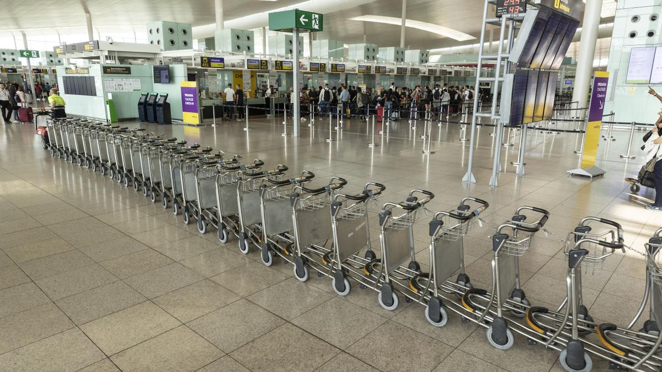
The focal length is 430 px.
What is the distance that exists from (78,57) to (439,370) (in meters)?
22.0

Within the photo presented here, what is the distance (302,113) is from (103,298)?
2037cm

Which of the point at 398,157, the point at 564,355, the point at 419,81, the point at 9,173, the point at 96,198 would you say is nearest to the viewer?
the point at 564,355

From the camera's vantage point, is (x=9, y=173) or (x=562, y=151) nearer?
(x=9, y=173)

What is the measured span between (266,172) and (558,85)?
152 ft

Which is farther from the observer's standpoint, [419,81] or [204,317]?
[419,81]

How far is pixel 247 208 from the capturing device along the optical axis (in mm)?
4828

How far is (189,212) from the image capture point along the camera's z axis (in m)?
5.84

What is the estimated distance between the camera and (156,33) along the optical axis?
19016 mm

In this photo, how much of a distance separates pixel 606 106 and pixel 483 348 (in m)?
18.8

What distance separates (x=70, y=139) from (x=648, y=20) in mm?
20045

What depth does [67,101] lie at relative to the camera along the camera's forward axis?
70.5 feet

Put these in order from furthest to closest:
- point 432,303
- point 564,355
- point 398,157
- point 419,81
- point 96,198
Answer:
point 419,81 > point 398,157 > point 96,198 > point 432,303 > point 564,355

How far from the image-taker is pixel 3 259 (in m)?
4.67

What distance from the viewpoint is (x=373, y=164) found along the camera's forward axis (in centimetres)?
1015

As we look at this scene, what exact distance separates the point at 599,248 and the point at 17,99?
2536 centimetres

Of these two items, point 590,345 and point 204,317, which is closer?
point 590,345

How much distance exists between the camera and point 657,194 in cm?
682

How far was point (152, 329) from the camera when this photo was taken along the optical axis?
11.0ft

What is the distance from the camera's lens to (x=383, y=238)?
355 centimetres

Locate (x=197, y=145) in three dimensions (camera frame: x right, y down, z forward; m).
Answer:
(-2.11, -0.64, 6.75)

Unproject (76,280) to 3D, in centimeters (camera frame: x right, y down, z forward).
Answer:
(-248, 92, 417)

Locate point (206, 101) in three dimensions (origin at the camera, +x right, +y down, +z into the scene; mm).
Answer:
(-6004, -4056, 20531)
